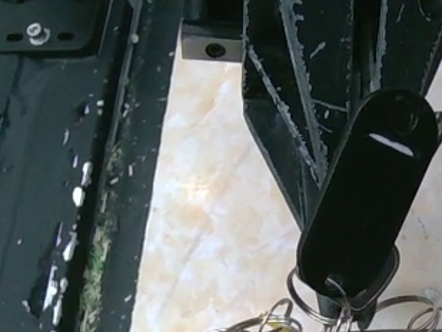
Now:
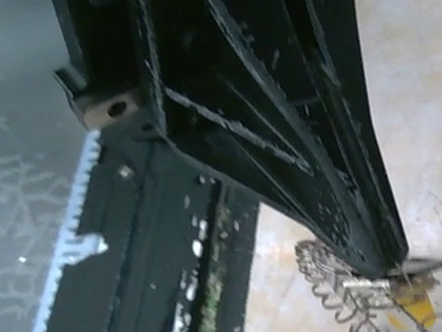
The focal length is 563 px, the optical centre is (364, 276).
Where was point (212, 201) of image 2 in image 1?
[99, 137]
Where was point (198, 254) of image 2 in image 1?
[78, 203]
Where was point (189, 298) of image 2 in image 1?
[66, 258]
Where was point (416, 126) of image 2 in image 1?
hidden
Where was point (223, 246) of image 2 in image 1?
[113, 195]
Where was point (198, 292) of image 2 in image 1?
[77, 251]
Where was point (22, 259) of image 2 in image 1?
out of view
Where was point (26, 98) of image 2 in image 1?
out of view
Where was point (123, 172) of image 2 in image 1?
out of view
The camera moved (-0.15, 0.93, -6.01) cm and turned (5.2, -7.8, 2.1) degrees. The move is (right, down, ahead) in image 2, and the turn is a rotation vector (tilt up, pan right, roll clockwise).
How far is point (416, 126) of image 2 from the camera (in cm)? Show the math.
In image 1: hidden, so can't triangulate
Depth by eye ≈ 41.2 cm
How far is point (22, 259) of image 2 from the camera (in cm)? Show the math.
In image 1: out of view, so can't triangulate
Depth by eye ≈ 44.2 cm
